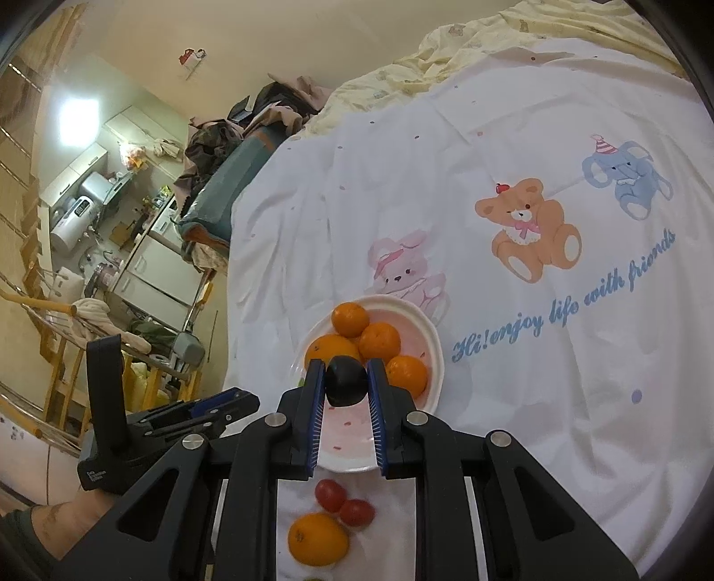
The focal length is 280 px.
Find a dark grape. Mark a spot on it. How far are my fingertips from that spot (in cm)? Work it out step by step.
Where the fingertips would meet: pixel (348, 373), depth ≈ 12.9 cm
Dark grape: pixel (345, 383), depth ≈ 10.9 cm
Forward = object depth − fingertip depth = 10.9 − 12.9 = -2.0 cm
Right of the fingertips ≈ -0.2 cm
Down from the fingertips ≈ -0.1 cm
Straight-line distance = √(forward² + right² + down²) = √((-2.0)² + (-0.2)² + (-0.1)²) = 2.0 cm
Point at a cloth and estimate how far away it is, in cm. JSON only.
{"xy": [536, 134], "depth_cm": 26.5}
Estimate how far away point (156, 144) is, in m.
2.139
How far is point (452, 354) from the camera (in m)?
0.240
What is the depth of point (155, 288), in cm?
209.6
